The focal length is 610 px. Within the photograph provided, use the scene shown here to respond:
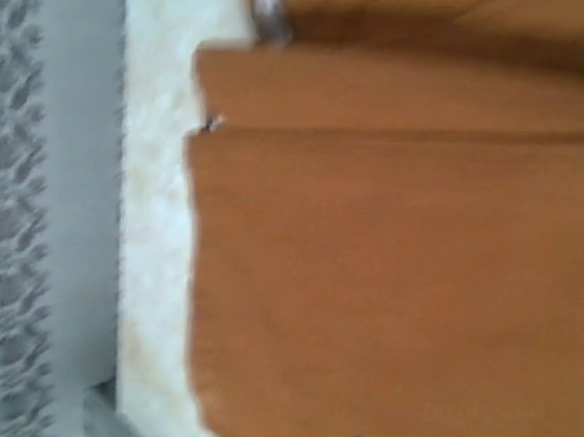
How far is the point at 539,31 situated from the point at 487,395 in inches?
5.21

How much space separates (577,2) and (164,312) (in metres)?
0.370

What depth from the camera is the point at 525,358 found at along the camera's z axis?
0.203 m

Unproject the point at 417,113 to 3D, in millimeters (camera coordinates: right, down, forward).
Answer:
(48, -40, 231)

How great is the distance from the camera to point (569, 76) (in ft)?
0.657

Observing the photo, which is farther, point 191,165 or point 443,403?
point 191,165

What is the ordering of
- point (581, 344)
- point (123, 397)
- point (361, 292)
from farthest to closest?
point (123, 397), point (361, 292), point (581, 344)

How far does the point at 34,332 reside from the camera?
56.6 centimetres

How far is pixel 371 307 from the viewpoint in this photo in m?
0.262

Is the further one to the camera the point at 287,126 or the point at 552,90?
the point at 287,126

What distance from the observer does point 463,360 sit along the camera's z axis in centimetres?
22.4

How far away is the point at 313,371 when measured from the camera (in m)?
0.295

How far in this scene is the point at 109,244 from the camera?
0.580 metres

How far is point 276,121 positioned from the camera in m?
0.282

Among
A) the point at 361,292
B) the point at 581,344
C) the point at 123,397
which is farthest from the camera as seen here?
the point at 123,397

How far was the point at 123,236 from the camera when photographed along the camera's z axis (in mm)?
514

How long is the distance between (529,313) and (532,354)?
14 mm

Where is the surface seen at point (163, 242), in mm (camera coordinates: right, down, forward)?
(-94, 18, 465)

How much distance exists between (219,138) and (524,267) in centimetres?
17.2

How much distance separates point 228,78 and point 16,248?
0.324 m

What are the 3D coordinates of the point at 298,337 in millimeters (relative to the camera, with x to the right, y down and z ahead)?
(3, 58, 300)

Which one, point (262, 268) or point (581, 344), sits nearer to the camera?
point (581, 344)

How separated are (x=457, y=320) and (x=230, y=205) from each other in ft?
0.475
